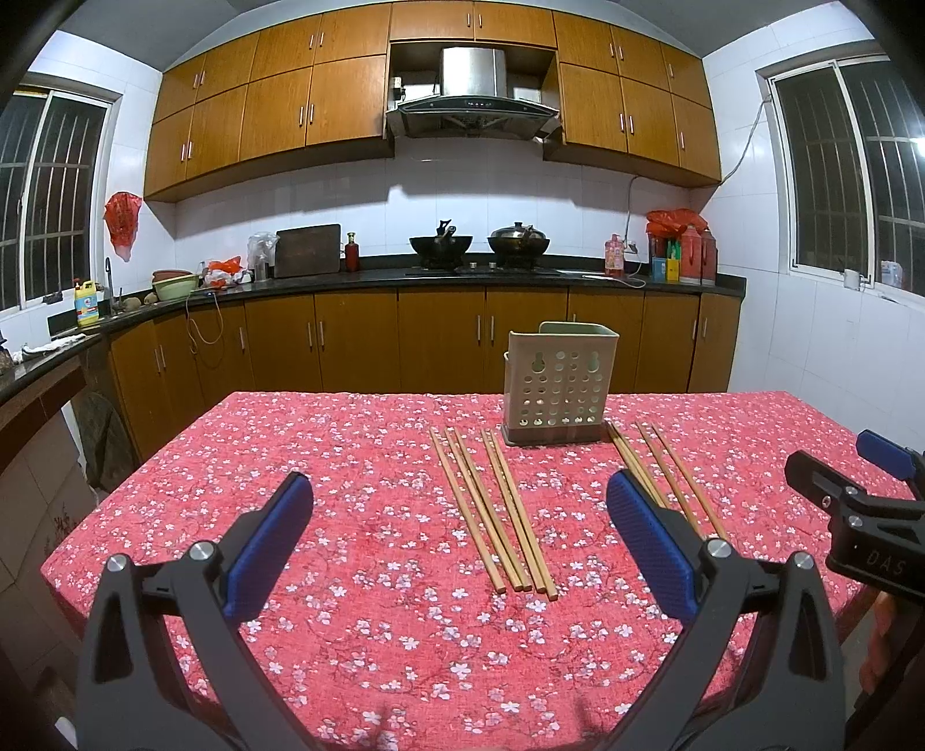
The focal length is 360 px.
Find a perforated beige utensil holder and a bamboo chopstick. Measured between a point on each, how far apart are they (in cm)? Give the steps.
Perforated beige utensil holder: pixel (557, 371), depth ~ 40.3 cm
Bamboo chopstick: pixel (451, 475), depth ~ 37.2 cm
Offset in the image plane ~ 16.6 cm
Depth offset = 40.3 - 37.2 = 3.1 cm
Straight-line distance = sqrt(offset in the image plane**2 + depth offset**2) = sqrt(16.6**2 + 3.1**2) = 16.9 cm
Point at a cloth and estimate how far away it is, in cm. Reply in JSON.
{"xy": [383, 635], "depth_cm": 18.8}
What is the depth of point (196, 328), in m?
1.430
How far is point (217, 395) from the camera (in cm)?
155.6
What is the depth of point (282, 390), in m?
1.580
